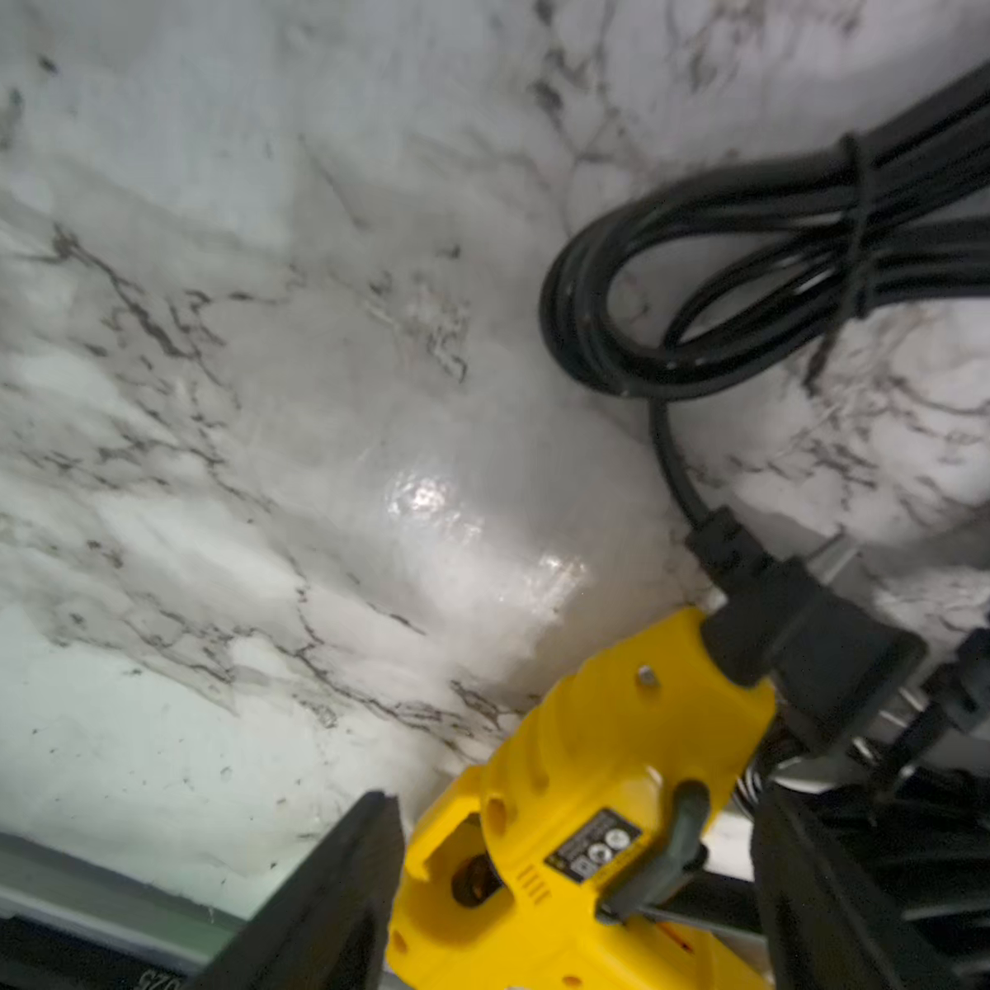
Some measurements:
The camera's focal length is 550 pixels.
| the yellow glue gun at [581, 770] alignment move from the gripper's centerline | 0.2cm right / 0.7cm up |
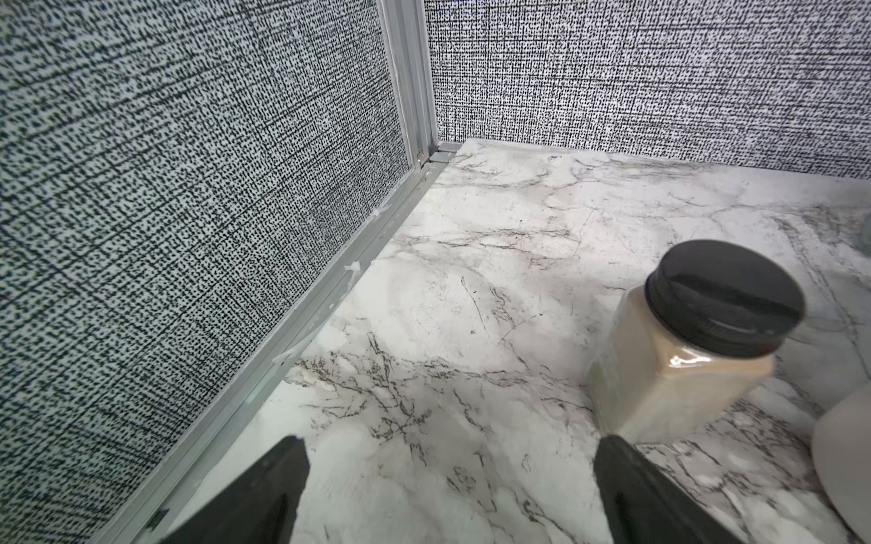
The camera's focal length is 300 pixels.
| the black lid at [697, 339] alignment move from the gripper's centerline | 8.5cm right / 2.4cm up |
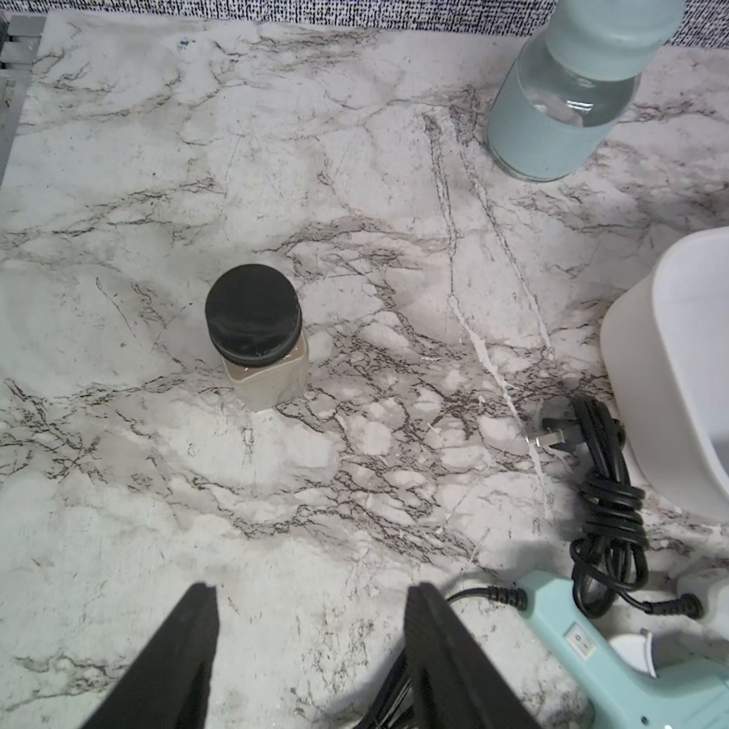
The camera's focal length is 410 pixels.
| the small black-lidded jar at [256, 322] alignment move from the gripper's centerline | 2.0cm left / 2.6cm up |
